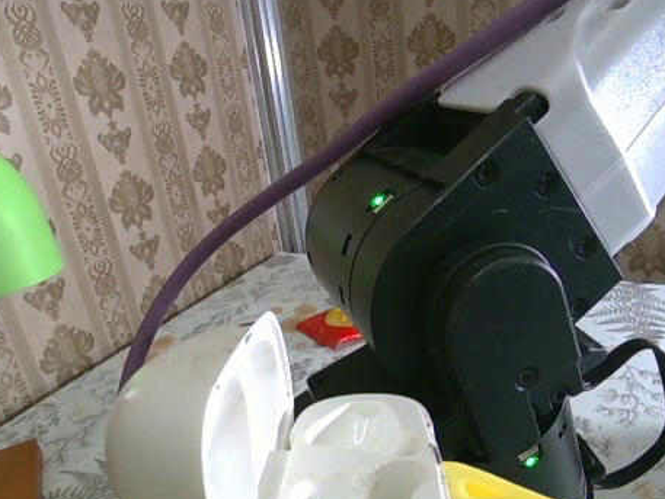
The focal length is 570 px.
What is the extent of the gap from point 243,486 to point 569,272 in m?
0.11

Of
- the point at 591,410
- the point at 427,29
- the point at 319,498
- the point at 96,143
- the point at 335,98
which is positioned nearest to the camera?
the point at 319,498

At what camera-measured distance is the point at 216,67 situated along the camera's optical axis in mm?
815

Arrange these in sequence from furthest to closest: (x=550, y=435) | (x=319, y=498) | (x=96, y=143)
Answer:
(x=96, y=143), (x=550, y=435), (x=319, y=498)

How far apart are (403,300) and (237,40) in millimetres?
793

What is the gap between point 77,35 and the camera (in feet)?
2.08

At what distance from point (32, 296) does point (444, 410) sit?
56.4cm

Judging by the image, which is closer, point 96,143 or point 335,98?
point 96,143

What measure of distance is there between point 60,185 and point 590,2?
0.59m

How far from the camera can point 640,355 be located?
20.54 inches

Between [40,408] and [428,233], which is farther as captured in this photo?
[40,408]

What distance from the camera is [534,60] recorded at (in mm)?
150

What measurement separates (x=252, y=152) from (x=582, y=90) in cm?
78.6

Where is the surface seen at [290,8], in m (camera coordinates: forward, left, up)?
(0.846, 0.060, 0.348)

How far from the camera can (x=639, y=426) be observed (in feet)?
1.41

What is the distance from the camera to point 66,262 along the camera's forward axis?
0.63 m

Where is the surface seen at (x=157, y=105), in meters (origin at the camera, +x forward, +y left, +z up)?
(0.733, 0.218, 0.180)

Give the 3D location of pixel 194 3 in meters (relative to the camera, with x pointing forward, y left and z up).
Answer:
(0.774, 0.181, 0.323)

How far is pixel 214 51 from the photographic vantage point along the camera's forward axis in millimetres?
810

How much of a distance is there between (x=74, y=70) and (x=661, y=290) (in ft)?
2.31

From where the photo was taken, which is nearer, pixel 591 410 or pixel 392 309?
pixel 392 309

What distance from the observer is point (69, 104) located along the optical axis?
62.9 cm

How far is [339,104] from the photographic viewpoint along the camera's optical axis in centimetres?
85.8
